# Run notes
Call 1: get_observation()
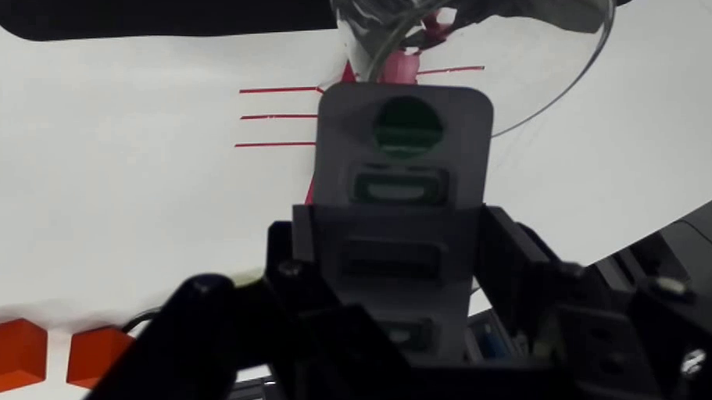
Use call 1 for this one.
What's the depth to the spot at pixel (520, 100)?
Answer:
Roughly 418 millimeters.
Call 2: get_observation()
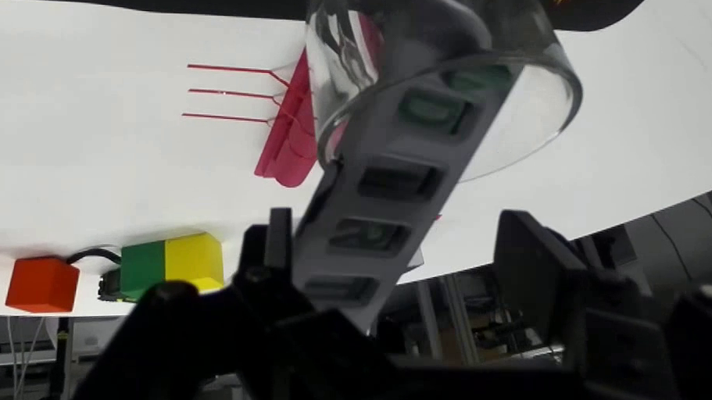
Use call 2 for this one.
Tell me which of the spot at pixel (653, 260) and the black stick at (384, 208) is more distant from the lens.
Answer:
The spot at pixel (653, 260).
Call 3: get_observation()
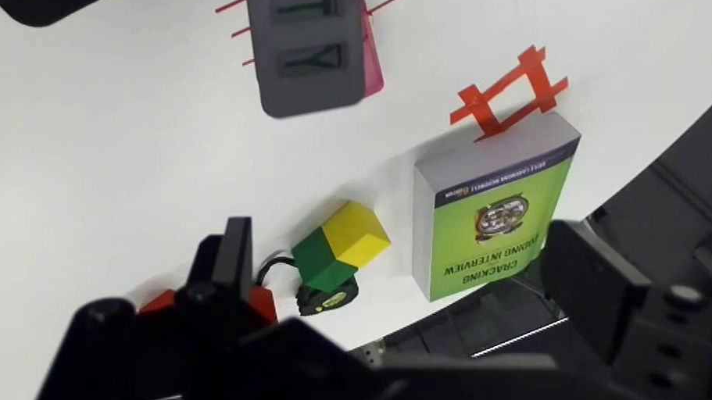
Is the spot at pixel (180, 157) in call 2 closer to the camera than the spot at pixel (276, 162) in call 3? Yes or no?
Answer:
Yes.
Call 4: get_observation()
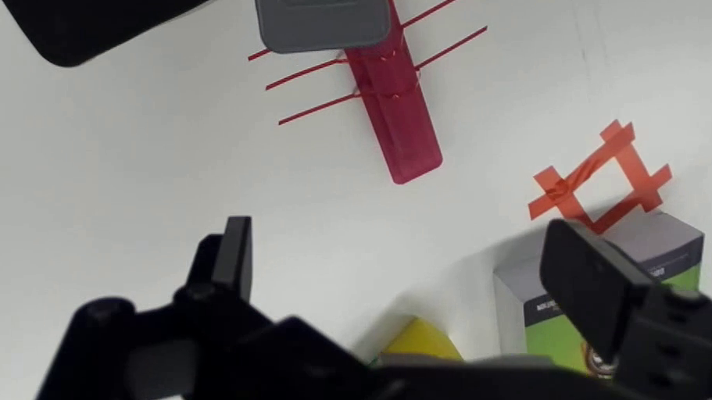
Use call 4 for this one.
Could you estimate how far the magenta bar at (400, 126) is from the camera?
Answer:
Roughly 395 millimeters.
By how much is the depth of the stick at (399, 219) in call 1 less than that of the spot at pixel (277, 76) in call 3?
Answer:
71 millimeters.
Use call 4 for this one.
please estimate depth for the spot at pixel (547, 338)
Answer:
Roughly 511 millimeters.
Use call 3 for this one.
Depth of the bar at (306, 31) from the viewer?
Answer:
Roughly 231 millimeters.
